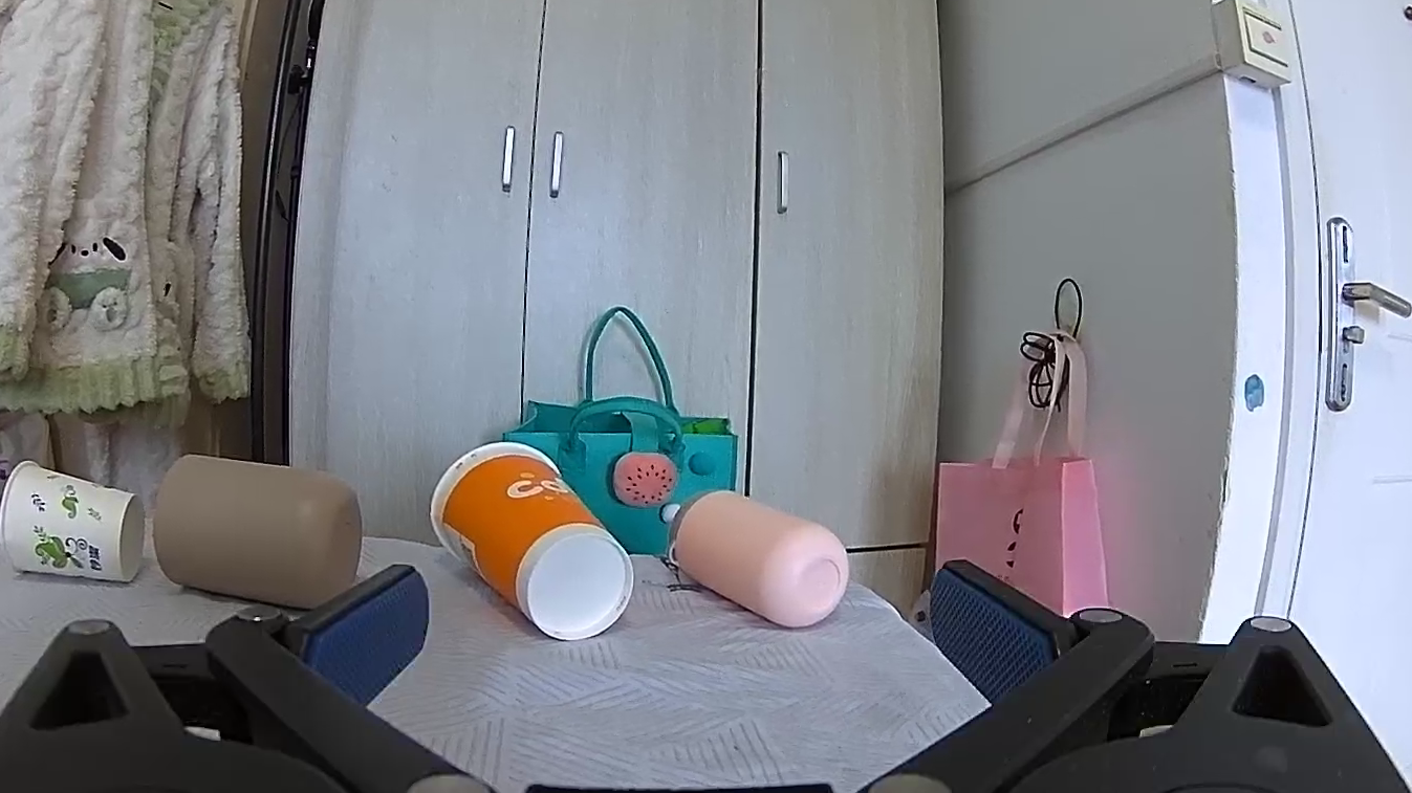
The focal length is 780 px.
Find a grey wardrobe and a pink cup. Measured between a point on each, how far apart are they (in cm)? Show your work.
Grey wardrobe: at (626, 189), depth ≈ 114.3 cm
Pink cup: at (762, 555), depth ≈ 41.0 cm
Difference in the image plane ≈ 41.1 cm
Depth difference = 114.3 - 41.0 = 73.3 cm
Straight-line distance = √(difference in the image plane² + depth difference²) = √(41.1² + 73.3²) = 84.0 cm
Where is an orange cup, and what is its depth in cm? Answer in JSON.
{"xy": [531, 540], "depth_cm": 37.8}
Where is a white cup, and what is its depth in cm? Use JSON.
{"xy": [72, 540], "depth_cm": 33.1}
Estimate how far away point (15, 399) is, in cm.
63.2
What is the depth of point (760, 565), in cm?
41.0
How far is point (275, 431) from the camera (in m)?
1.12
